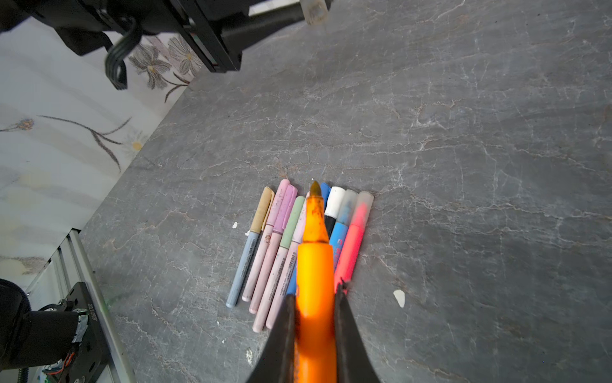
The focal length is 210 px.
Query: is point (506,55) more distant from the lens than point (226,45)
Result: yes
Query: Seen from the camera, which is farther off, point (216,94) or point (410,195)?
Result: point (216,94)
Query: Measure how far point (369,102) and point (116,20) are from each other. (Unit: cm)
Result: 25.1 centimetres
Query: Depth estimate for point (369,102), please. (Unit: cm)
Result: 28.5 centimetres
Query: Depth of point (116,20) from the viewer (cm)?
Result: 14.1 centimetres
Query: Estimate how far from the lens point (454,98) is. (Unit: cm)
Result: 23.4 centimetres
